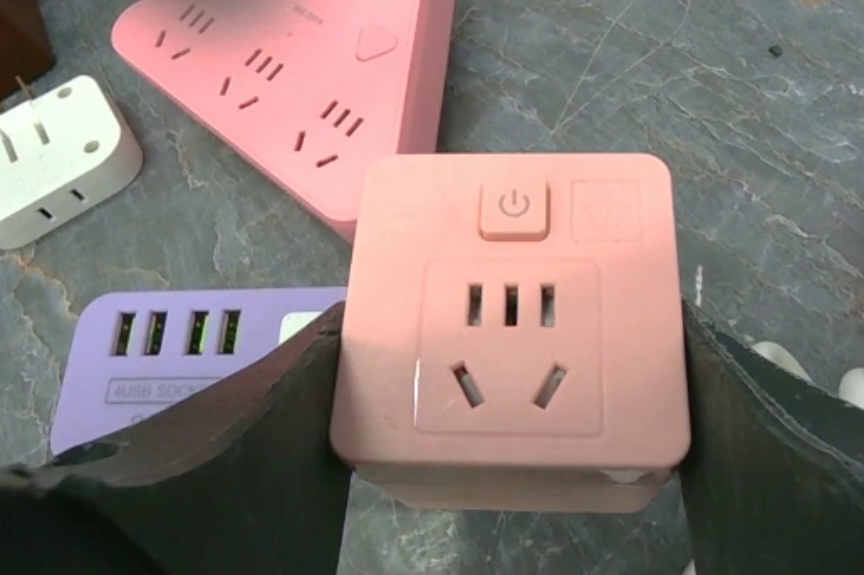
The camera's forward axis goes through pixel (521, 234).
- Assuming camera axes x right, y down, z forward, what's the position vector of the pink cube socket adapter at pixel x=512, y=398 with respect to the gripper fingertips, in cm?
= (0.0, 1.0, -3.1)
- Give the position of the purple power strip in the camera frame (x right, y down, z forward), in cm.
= (-10.1, 3.0, 20.3)
